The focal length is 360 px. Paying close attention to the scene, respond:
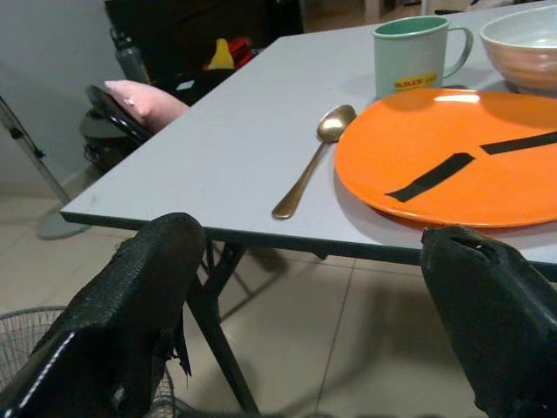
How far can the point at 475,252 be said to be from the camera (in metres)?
0.077

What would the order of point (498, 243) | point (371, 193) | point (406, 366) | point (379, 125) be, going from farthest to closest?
point (406, 366) > point (379, 125) > point (371, 193) > point (498, 243)

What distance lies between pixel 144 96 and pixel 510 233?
2.631ft

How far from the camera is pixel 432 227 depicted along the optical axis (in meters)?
0.252

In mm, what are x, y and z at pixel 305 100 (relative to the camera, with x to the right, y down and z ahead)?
(33, -153, 494)

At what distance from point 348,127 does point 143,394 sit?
34.0 cm

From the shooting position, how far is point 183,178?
15.45 inches

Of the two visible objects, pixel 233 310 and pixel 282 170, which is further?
pixel 233 310

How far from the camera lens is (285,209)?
0.998ft

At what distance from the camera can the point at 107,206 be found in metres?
0.380

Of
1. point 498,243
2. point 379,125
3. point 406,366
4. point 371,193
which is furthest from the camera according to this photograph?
point 406,366

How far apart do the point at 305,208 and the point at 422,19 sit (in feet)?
0.934

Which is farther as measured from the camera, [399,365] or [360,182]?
[399,365]

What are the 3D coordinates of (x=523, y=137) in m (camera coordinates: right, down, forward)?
(0.213, -0.066, 0.314)

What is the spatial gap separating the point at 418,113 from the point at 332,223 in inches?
7.36

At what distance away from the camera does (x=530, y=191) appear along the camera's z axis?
26.0 cm

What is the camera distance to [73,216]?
38.4 cm

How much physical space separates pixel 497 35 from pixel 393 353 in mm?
719

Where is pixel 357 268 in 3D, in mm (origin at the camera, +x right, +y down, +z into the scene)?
(231, 176, 1104)

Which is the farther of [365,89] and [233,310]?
[233,310]

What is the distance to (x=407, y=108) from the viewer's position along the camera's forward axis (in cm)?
39.1

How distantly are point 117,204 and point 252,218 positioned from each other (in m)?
0.168

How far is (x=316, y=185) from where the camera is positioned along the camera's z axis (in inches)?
12.89
